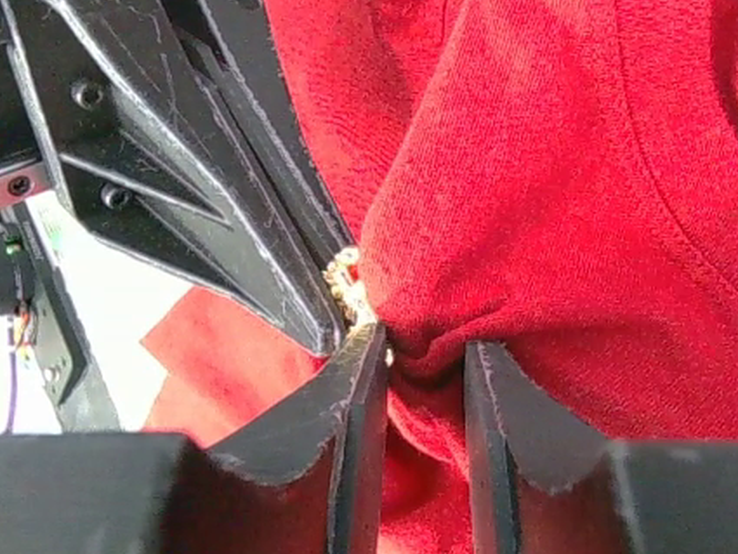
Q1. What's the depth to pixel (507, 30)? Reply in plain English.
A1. Relative to the camera, pixel (507, 30) sits at a depth of 5.3 inches.

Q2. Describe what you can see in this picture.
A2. A large piece of red fabric fills much of the view, with a fold of it between two dark gripper fingers. A black mechanical arm part with screws comes in from the upper left, and a bit of gold-coloured trim shows near its tip. A bright white area and some wiring are visible at the left edge.

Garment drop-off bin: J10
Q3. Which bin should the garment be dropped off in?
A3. The garment should be dropped off in bin J10.

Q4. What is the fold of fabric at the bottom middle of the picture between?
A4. The fold is between the two dark gripper fingers.

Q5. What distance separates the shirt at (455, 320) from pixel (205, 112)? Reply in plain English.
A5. The distance separating the shirt at (455, 320) and pixel (205, 112) is roughly 2.7 inches.

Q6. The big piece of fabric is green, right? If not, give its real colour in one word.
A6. Red

